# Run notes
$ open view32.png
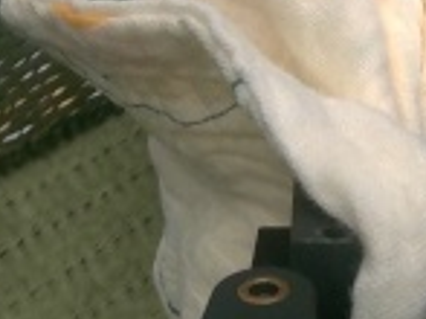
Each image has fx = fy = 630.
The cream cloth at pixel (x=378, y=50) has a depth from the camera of 114 mm.
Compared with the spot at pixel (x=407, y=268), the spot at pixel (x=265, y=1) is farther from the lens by 40 mm.
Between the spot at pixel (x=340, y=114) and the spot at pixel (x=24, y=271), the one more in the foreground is the spot at pixel (x=340, y=114).
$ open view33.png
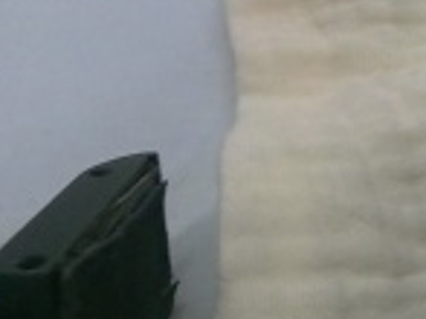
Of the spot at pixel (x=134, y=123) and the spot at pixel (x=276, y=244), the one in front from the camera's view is the spot at pixel (x=276, y=244).
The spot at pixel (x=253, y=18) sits 135 mm from the camera.
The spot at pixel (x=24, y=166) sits 127 mm from the camera.
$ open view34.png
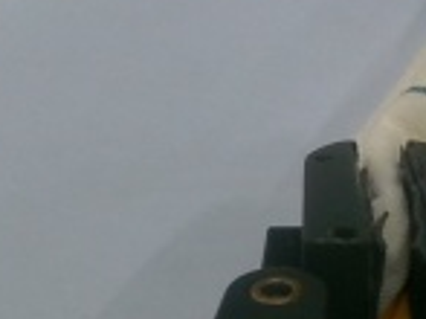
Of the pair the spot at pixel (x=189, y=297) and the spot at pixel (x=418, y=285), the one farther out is the spot at pixel (x=189, y=297).
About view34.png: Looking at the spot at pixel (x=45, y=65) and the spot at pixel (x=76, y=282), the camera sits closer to the spot at pixel (x=76, y=282).
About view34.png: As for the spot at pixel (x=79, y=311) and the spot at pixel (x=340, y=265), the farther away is the spot at pixel (x=79, y=311).
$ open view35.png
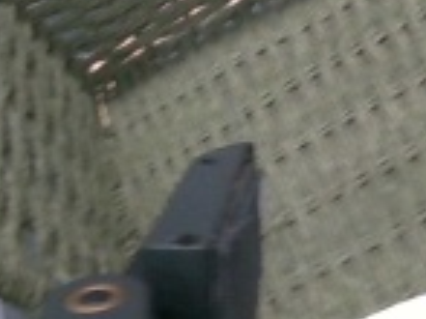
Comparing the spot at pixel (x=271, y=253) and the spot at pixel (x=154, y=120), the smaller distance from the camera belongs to the spot at pixel (x=271, y=253).
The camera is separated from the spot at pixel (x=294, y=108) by 258 mm.
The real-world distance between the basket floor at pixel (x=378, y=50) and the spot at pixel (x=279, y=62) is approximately 43 mm.
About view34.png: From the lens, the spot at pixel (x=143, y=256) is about 116 mm away.
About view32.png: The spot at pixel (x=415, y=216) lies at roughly 86 mm from the camera.
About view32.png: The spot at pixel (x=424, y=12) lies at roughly 127 mm from the camera.
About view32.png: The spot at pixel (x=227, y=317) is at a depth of 71 mm.
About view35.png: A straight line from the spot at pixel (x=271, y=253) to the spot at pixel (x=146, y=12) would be 125 mm long.
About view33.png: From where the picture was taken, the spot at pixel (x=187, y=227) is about 115 mm away.
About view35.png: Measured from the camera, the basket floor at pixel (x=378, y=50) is 254 mm away.
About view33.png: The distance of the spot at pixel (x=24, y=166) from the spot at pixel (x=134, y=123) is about 22 mm.
